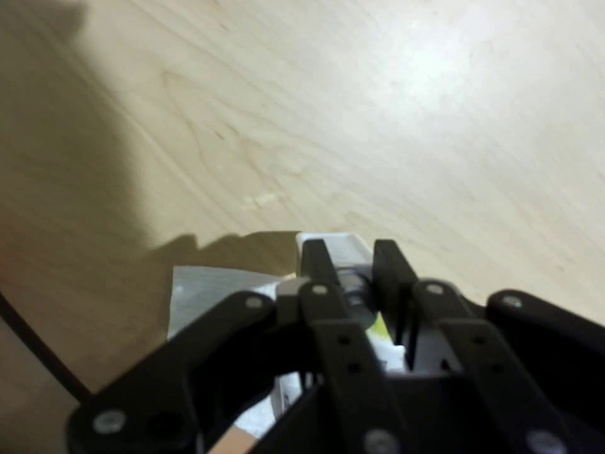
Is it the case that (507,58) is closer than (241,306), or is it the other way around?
(241,306)

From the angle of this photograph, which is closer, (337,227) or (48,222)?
(48,222)

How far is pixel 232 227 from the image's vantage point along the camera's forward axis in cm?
25.4

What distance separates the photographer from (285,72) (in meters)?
0.245

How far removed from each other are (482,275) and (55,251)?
9.79 inches

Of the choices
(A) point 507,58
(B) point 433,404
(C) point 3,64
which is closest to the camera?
(B) point 433,404

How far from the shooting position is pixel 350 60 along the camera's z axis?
0.824 feet

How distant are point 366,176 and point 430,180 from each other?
0.039 m

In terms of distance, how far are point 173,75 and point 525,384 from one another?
209mm

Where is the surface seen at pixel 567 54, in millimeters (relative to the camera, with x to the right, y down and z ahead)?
(151, -99, 278)

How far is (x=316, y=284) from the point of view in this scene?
0.131 metres

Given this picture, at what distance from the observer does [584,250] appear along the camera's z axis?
30.6 cm

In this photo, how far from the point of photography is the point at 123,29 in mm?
223

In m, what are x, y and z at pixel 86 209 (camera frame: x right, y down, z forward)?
(-0.114, -0.009, 0.236)

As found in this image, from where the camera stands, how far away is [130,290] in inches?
9.80

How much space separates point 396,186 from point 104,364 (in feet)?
0.639

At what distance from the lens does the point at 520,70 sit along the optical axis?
10.76 inches

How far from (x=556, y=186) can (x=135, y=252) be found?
0.252 metres

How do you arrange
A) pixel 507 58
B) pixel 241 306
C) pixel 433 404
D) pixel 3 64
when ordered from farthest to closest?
pixel 507 58, pixel 3 64, pixel 241 306, pixel 433 404

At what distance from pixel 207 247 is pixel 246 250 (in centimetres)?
2.2

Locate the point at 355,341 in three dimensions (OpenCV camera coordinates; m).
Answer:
(0.011, 0.024, 0.098)

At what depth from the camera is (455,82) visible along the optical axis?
10.48 inches

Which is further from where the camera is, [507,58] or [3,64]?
[507,58]
